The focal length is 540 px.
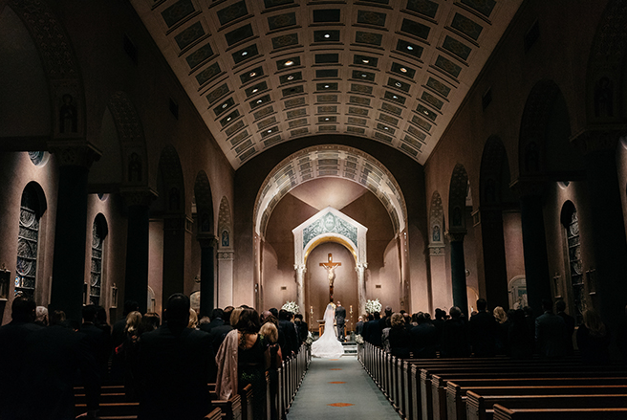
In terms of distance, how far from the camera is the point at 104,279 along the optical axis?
20.3m

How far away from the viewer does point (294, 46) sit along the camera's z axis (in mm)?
18499

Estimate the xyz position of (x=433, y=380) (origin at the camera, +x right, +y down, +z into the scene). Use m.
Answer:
(1.35, 1.92, 6.14)

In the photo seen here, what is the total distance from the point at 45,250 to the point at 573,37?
14.1 metres

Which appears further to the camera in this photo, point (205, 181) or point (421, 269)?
point (421, 269)

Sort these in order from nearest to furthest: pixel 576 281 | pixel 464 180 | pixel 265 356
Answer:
pixel 265 356, pixel 576 281, pixel 464 180

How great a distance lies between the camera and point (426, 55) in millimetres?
17772

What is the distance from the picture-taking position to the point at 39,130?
1129 centimetres

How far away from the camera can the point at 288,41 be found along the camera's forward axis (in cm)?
1814

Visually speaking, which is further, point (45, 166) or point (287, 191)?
point (287, 191)

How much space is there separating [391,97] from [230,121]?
660 cm

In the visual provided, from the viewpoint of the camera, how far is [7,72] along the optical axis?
1115 centimetres

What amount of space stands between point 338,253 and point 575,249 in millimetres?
19999

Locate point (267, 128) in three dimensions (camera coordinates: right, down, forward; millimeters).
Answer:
(-2110, -3696, 24746)

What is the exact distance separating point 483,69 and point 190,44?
28.8 ft

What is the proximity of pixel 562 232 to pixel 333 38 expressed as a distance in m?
10.2

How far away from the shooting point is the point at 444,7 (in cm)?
1512

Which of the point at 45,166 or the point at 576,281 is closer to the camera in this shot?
the point at 45,166

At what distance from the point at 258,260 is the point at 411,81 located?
43.2 feet

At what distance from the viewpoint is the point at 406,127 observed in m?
24.2

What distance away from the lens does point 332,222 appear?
3341 centimetres

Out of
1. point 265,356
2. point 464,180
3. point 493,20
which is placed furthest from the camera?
point 464,180

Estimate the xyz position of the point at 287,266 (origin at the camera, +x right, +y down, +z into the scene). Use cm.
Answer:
(-170, 364, 3515)
